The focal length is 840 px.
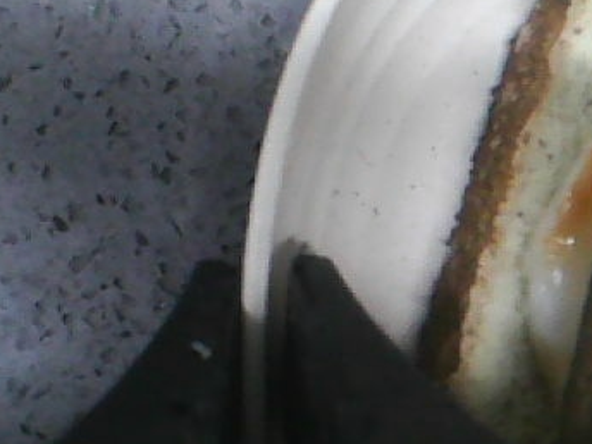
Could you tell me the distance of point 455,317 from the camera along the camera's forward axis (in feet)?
0.437

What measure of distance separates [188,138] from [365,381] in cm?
6.4

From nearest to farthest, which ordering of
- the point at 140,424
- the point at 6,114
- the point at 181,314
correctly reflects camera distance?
1. the point at 140,424
2. the point at 181,314
3. the point at 6,114

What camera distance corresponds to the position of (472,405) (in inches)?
5.15

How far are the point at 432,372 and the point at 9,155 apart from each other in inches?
2.93

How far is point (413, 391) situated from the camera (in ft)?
0.284

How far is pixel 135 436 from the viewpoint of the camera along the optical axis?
7.7 centimetres

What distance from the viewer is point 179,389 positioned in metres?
0.086

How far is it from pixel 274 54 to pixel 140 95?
0.024 meters

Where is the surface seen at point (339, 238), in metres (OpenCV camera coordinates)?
(0.007, 0.003, 0.137)

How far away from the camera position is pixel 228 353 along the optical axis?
0.312 ft

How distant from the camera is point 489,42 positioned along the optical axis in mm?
145

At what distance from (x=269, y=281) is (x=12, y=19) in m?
0.061

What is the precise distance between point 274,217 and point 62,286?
4.0 centimetres

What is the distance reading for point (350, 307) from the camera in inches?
4.21

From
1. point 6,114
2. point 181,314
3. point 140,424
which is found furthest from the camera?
point 6,114

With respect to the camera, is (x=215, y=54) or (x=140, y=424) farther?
(x=215, y=54)

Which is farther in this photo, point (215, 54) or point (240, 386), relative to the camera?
point (215, 54)

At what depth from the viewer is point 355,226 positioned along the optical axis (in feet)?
0.453

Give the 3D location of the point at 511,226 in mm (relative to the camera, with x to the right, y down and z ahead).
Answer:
(33, 0, 130)

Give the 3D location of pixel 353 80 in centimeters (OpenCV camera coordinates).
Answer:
(0.9, -2.3, 13.4)

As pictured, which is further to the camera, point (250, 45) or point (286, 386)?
point (250, 45)

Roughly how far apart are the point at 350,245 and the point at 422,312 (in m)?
0.017
